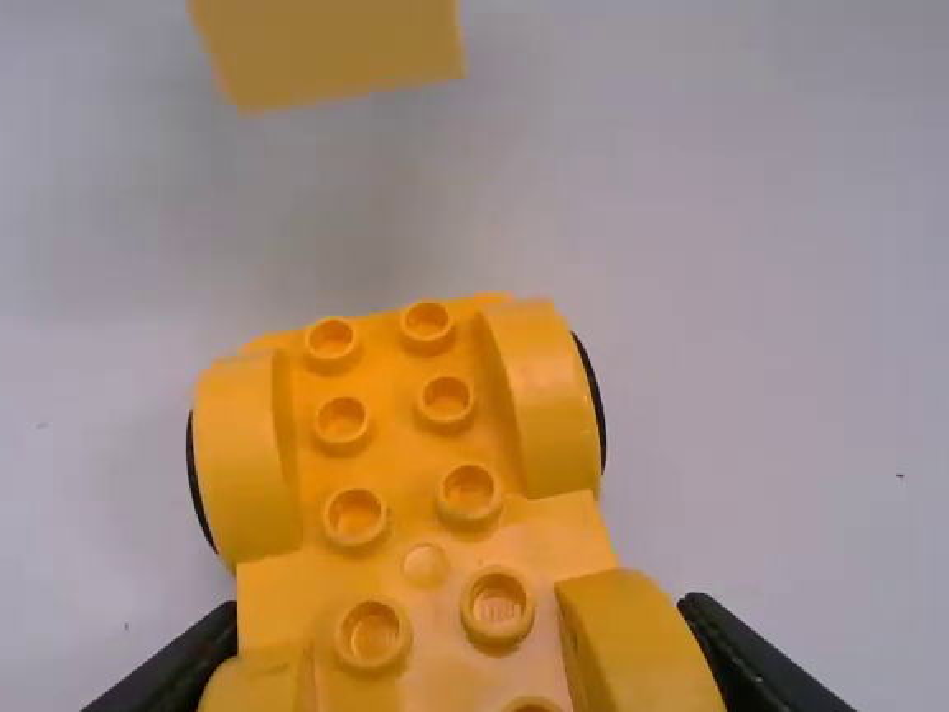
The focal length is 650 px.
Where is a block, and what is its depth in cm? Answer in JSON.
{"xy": [335, 46], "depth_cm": 8.3}
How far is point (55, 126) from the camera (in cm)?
18.8
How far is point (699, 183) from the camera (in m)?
0.17
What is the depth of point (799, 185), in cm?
16.5
